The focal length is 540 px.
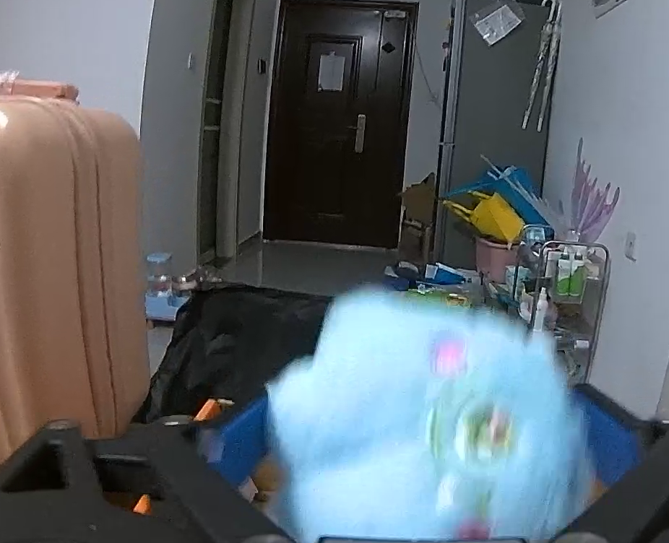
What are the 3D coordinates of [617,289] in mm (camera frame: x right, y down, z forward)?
(932, 63, 1621)

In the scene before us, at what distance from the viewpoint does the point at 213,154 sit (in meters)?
3.752

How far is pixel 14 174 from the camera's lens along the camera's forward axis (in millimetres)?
223

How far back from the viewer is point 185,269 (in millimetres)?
3262

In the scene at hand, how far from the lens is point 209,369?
1.101 m

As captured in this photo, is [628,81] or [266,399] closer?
[266,399]

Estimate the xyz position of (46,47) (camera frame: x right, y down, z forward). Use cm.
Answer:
(-155.1, -112.7, 236.0)

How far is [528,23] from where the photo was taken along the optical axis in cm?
249.7

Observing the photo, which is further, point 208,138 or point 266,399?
point 208,138

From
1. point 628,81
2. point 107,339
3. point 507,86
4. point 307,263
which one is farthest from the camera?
point 307,263

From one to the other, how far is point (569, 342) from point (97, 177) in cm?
181.9

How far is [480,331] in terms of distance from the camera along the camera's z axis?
129 millimetres

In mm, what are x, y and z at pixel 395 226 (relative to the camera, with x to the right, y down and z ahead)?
(528, -393, 4680)

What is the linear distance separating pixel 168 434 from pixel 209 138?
374.9cm

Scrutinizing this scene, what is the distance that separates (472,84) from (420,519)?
2811mm

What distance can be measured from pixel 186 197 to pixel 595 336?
2.410 meters

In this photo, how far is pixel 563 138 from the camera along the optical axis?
7.802ft

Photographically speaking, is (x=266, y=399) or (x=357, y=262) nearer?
(x=266, y=399)

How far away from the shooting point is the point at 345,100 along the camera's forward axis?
4452mm

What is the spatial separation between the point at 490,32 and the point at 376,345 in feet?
9.292

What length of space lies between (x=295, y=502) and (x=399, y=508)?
24 mm

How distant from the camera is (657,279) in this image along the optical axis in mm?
1329

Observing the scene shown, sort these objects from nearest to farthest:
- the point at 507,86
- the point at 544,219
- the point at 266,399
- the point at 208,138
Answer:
the point at 266,399 < the point at 544,219 < the point at 507,86 < the point at 208,138
